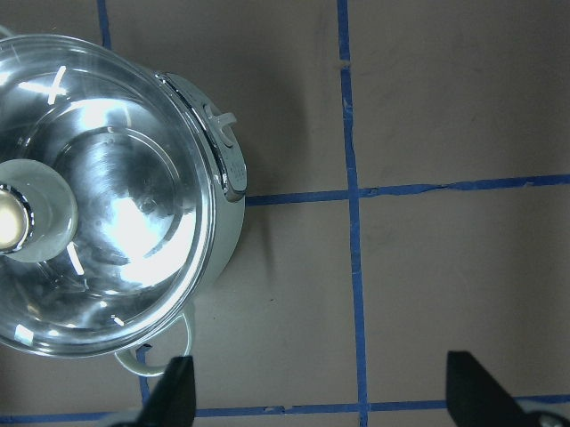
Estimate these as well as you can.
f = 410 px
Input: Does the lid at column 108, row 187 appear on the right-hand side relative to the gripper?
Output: No.
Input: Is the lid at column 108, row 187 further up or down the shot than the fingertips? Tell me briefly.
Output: The lid at column 108, row 187 is further up in the shot.
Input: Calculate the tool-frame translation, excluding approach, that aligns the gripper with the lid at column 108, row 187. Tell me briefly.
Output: Go 0.178 metres left and 0.057 metres up.
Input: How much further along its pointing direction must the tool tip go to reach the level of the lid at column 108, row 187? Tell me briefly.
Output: 0.230 metres more.
